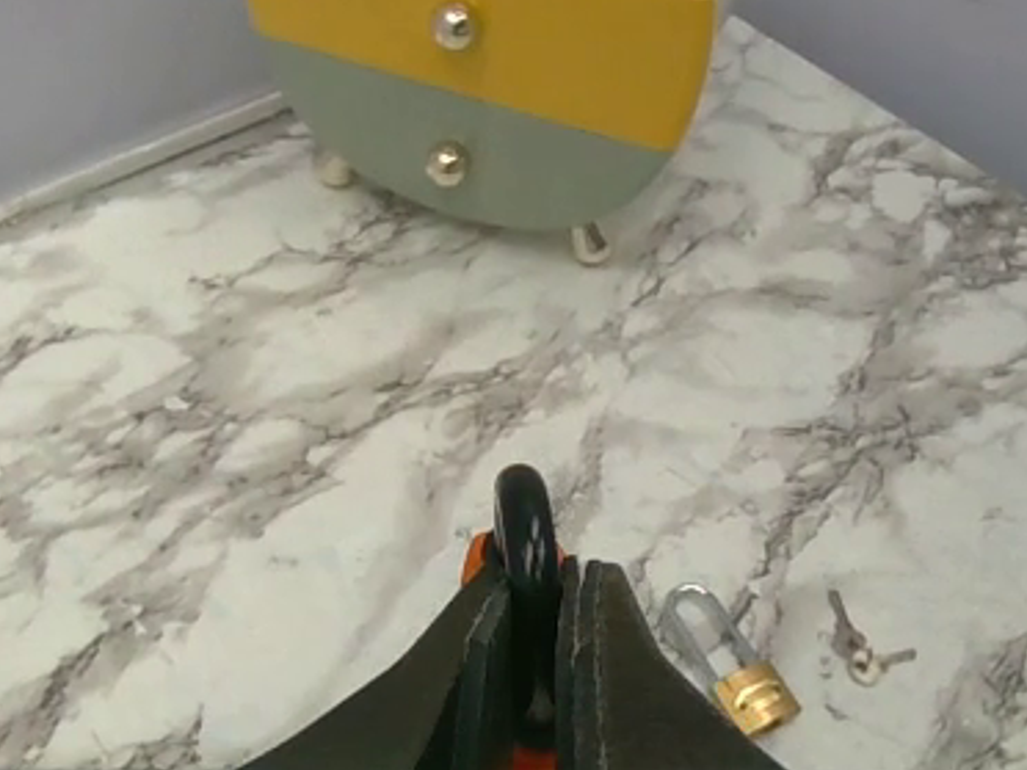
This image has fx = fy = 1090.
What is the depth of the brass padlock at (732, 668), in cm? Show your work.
Actual span: about 7.5 cm
Edges: (672, 591), (778, 726)
Span in pixels = sqrt((778 - 672)^2 + (726 - 591)^2) = 172 px
Distance = focal length * actual span / span in pixels = 1090 * 7.5 / 172 = 47.5 cm
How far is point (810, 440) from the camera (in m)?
0.549
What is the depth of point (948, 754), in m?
0.452
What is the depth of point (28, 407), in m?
0.491
